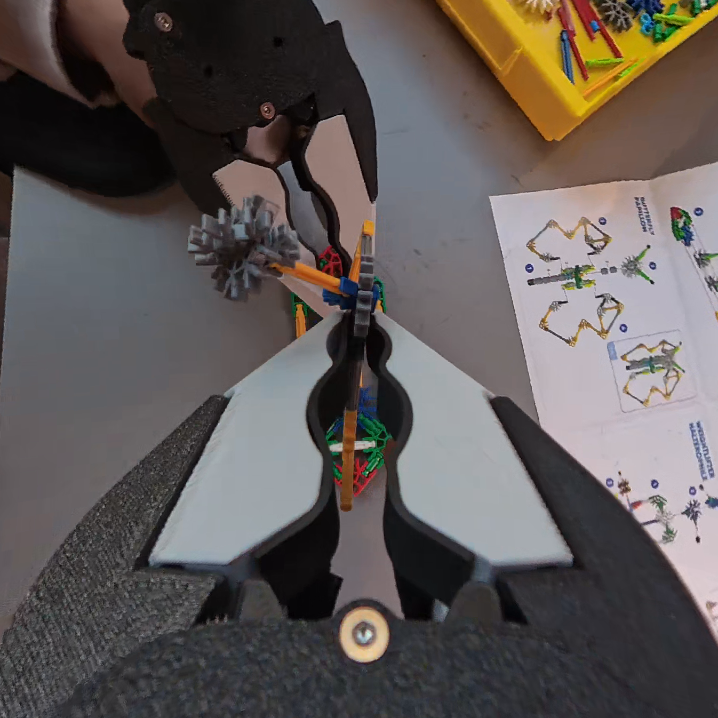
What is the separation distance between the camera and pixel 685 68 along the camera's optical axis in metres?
0.380

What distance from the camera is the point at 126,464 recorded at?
0.874ft

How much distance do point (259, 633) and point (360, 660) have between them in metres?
0.013

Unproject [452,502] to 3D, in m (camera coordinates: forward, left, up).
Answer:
(0.072, -0.016, -0.025)

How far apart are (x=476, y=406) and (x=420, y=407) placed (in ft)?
0.041

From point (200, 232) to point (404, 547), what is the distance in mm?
78

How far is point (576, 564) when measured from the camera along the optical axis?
0.208 feet

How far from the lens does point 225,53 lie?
6.64 inches

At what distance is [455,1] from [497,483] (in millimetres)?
365

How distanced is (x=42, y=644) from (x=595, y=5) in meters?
0.515

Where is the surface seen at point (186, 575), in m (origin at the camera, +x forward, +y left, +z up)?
(0.063, 0.025, -0.032)

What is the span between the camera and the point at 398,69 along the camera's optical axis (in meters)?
0.333

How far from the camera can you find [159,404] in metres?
0.274

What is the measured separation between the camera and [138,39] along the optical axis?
160 millimetres

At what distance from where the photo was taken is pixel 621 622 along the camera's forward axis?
5.6cm

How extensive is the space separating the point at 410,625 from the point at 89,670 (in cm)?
3.9

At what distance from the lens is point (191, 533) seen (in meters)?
0.068

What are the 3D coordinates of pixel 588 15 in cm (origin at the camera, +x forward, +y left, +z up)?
(35.7, -19.2, 28.5)
